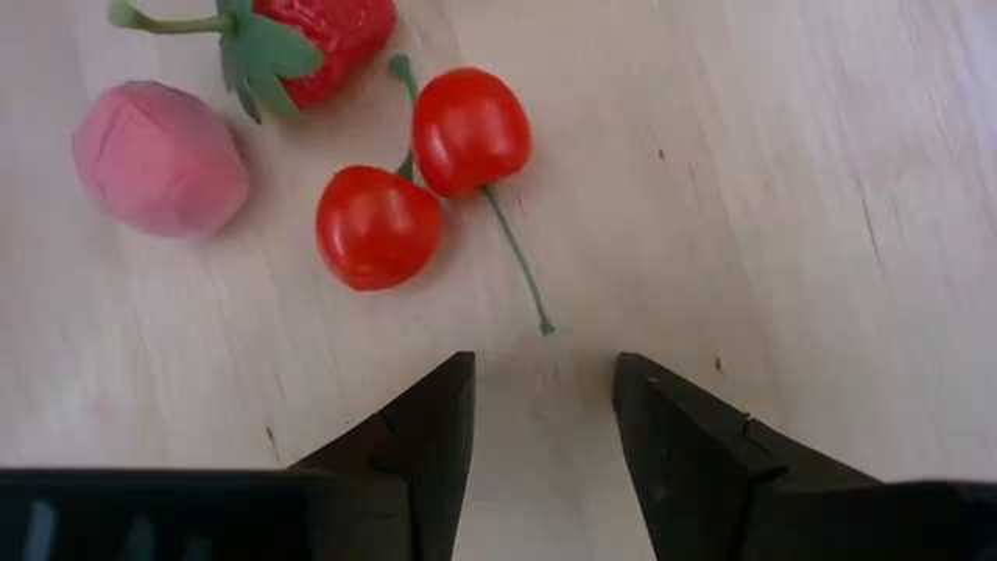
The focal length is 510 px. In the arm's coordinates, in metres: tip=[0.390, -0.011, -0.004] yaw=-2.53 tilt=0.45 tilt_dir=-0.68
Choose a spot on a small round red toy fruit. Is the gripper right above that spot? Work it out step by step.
Small round red toy fruit: at (472, 141)
Where the gripper would land: (549, 373)
Gap right in the picture ≈ -0.013 m
Gap up in the picture ≈ 0.044 m
Picture right, in the arm's axes = (cos(yaw), sin(yaw)) = (cos(-2.53), sin(-2.53)) = (-0.819, -0.574)
Picture up, in the arm's axes = (-sin(yaw), cos(yaw)) = (0.574, -0.819)
Move = gap right × picture right + gap up × picture up = -0.013 × (-0.819, -0.574) + 0.044 × (0.574, -0.819) = (0.036, -0.029) m
Goal = tip + move = (0.390, -0.011) + (0.036, -0.029) = (0.426, -0.040) m
Length of the move = √(0.036² + (-0.029)²) = 0.046 m
Lined up (within 0.02 m)? 0.046 ≥ 0.02, so no
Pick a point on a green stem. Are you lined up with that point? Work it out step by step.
Green stem: at (549, 328)
Where the gripper would land: (549, 373)
Gap right in the picture ≈ 0.000 m
Gap up in the picture ≈ 0.010 m
Picture right, in the arm's axes = (cos(yaw), sin(yaw)) = (cos(-2.53), sin(-2.53)) = (-0.819, -0.574)
Picture up, in the arm's axes = (-sin(yaw), cos(yaw)) = (0.574, -0.819)
Move = gap right × picture right + gap up × picture up = 0.000 × (-0.819, -0.574) + 0.010 × (0.574, -0.819) = (0.006, -0.008) m
Goal = tip + move = (0.390, -0.011) + (0.006, -0.008) = (0.396, -0.019) m
Length of the move = √(0.006² + (-0.008)²) = 0.010 m
Lined up (within 0.02 m)? 0.010 < 0.02, so yes
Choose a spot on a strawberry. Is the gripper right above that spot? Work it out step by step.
Strawberry: at (296, 44)
Where the gripper would land: (549, 373)
Gap right in the picture ≈ -0.045 m
Gap up in the picture ≈ 0.063 m
Picture right, in the arm's axes = (cos(yaw), sin(yaw)) = (cos(-2.53), sin(-2.53)) = (-0.819, -0.574)
Picture up, in the arm's axes = (-sin(yaw), cos(yaw)) = (0.574, -0.819)
Move = gap right × picture right + gap up × picture up = -0.045 × (-0.819, -0.574) + 0.063 × (0.574, -0.819) = (0.073, -0.026) m
Goal = tip + move = (0.390, -0.011) + (0.073, -0.026) = (0.463, -0.037) m
Length of the move = √(0.073² + (-0.026)²) = 0.077 m
Lined up (within 0.02 m)? 0.077 ≥ 0.02, so no
